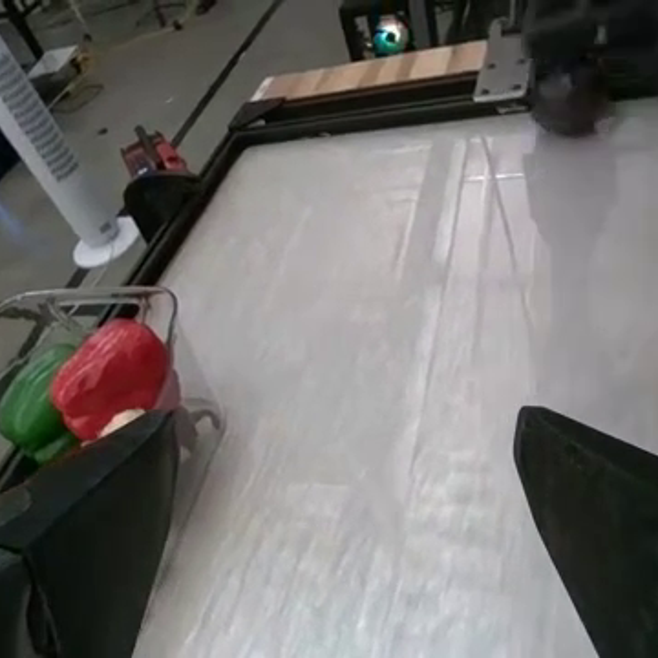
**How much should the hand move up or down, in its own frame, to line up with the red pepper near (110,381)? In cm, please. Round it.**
Down: 10 cm.

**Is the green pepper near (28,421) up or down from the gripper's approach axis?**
Down.

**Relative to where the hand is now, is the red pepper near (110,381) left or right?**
Left.

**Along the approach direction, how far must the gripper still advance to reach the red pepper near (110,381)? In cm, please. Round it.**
24 cm.

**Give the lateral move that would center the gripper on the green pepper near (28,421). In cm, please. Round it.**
Left: 19 cm.

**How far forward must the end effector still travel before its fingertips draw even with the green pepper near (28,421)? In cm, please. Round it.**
26 cm.

